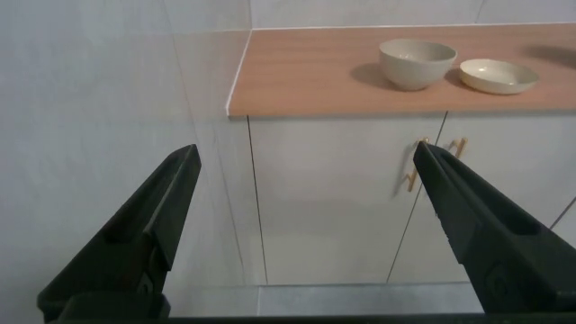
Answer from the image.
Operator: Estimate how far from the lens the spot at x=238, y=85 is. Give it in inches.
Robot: 22.2
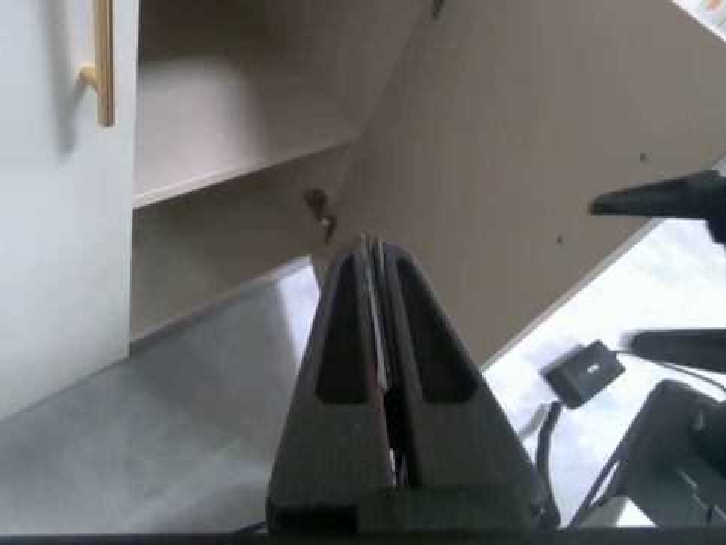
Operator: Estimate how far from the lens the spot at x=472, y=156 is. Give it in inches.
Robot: 24.4
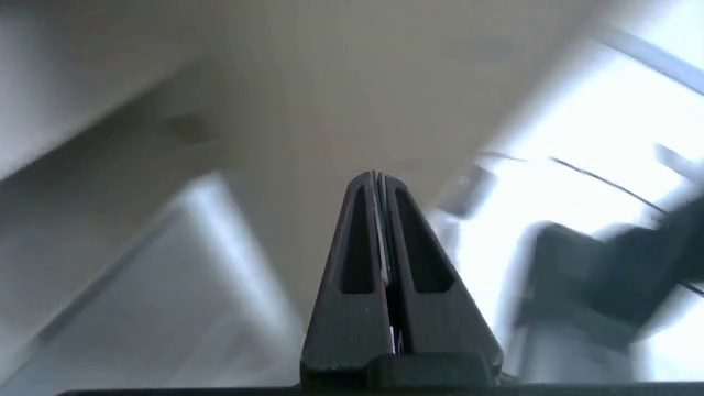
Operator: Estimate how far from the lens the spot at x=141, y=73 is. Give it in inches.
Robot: 16.2
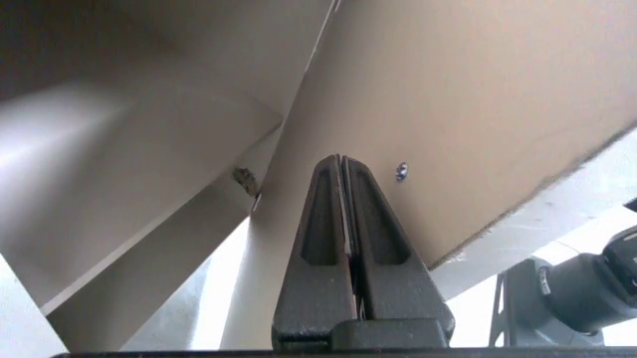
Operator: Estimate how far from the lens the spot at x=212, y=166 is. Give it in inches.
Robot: 15.6
